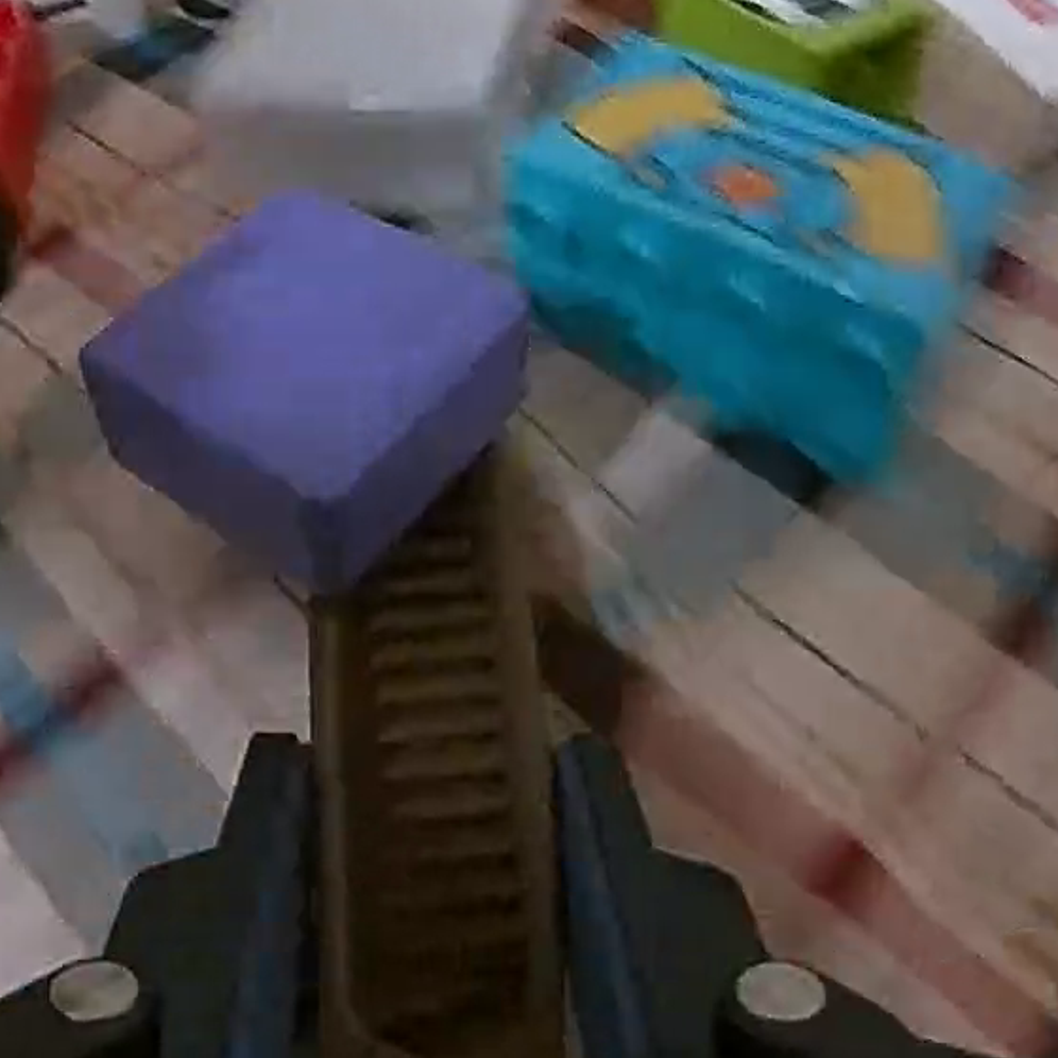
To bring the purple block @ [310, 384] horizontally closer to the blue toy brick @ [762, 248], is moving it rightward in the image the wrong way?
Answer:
No
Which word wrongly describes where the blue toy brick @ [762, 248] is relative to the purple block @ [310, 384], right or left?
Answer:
Left
